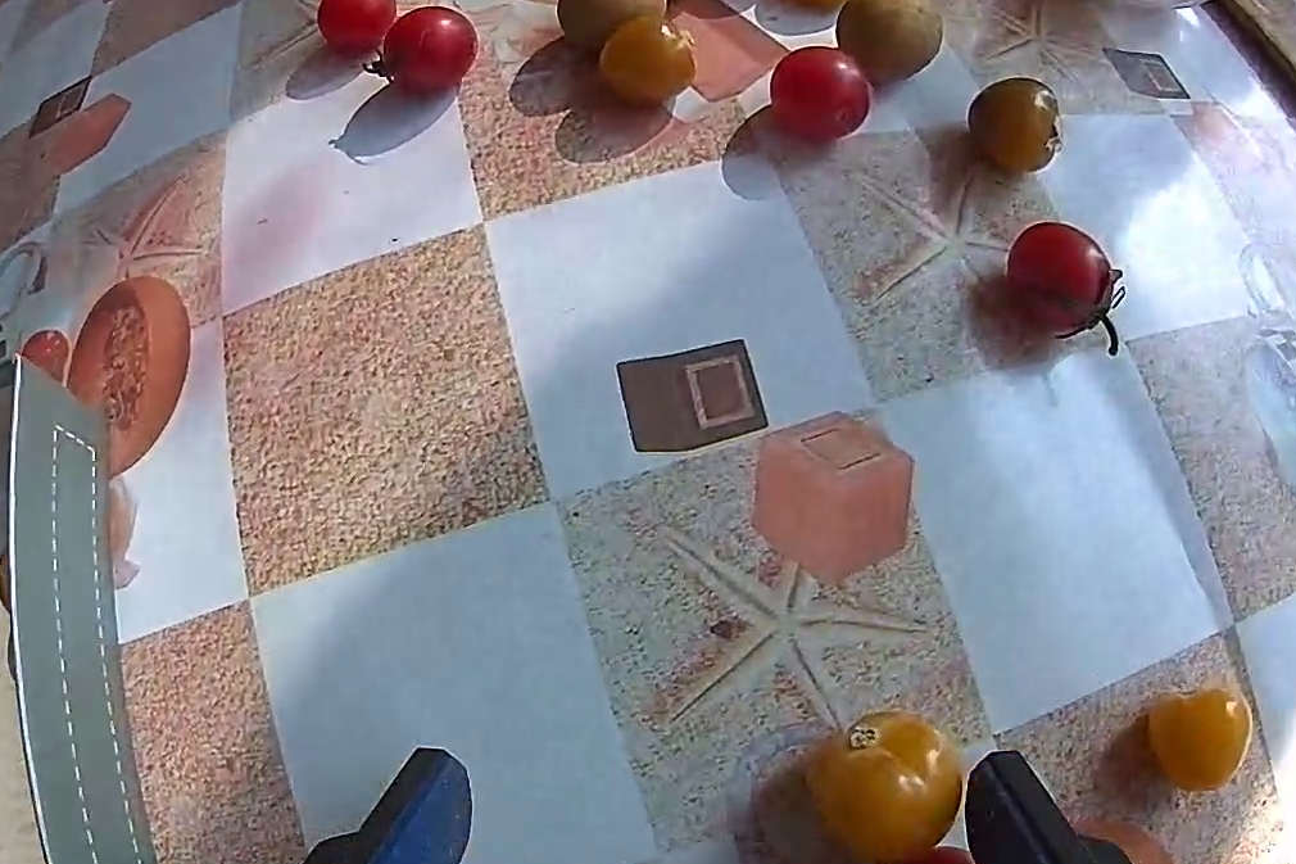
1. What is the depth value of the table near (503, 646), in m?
0.135
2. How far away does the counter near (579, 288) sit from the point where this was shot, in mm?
152
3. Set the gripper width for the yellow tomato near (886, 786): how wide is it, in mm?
23
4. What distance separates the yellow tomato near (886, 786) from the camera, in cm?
11.5
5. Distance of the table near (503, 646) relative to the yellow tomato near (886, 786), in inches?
2.7
